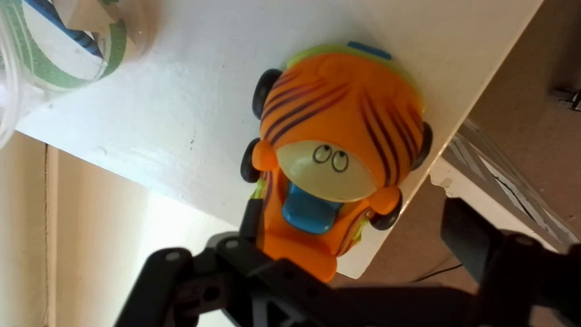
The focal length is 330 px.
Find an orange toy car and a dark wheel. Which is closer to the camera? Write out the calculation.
Orange toy car: pixel (343, 142), depth ≈ 14.5 cm
Dark wheel: pixel (259, 94), depth ≈ 17.5 cm
Comparison: 14.5 < 17.5
Closer: orange toy car
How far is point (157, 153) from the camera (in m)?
0.238
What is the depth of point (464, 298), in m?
0.090
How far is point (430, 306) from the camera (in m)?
0.088
